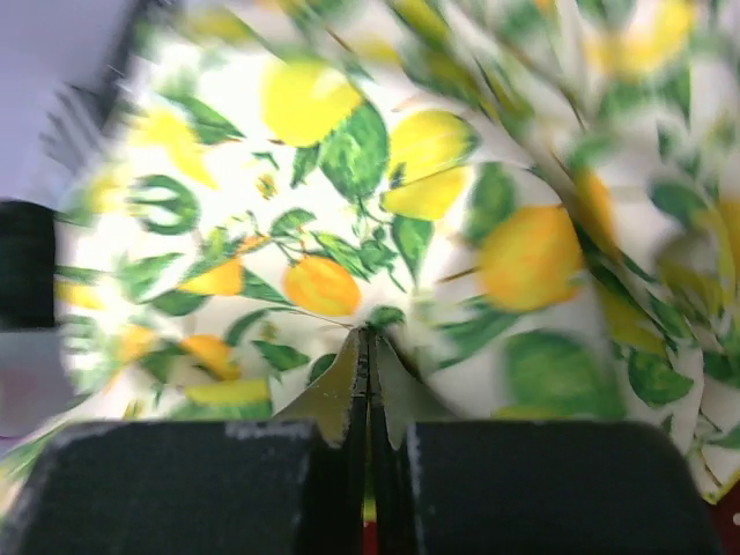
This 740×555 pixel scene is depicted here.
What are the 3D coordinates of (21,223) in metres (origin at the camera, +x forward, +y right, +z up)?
(0.294, -0.232, 0.039)

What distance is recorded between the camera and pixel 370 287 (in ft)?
0.430

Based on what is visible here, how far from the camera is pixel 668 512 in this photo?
0.098 ft

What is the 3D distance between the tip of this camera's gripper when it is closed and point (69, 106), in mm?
600

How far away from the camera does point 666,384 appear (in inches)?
5.32

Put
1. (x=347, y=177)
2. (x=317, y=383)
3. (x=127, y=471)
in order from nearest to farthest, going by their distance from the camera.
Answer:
(x=127, y=471)
(x=317, y=383)
(x=347, y=177)

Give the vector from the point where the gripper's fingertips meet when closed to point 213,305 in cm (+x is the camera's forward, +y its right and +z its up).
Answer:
(0.2, -5.2, 1.2)

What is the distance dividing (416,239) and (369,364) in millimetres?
34

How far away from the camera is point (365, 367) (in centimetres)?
10.9

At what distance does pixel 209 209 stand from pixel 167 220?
1.8cm

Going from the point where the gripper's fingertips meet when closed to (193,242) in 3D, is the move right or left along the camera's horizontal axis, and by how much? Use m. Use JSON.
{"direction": "left", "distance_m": 0.058}

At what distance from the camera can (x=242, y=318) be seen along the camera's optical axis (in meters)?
0.150

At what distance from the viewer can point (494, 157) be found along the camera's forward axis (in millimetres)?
112

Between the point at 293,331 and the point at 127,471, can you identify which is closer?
the point at 127,471

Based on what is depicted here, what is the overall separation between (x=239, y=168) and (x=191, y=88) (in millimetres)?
27

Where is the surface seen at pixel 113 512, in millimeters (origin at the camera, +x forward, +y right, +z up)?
(30, -18, -16)

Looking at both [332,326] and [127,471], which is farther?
[332,326]

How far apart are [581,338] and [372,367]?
0.051 m

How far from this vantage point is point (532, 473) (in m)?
0.032

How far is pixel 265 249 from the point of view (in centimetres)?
14.3

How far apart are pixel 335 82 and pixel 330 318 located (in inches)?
2.67

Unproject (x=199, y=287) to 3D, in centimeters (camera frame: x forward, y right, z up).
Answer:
(15.2, -5.9, -0.2)

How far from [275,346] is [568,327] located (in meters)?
0.088

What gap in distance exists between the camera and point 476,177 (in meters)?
0.111

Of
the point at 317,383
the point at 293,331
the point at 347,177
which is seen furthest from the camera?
the point at 293,331

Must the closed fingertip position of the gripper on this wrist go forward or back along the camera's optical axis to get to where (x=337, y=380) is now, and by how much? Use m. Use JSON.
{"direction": "back", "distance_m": 0.050}

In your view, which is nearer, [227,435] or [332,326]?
[227,435]
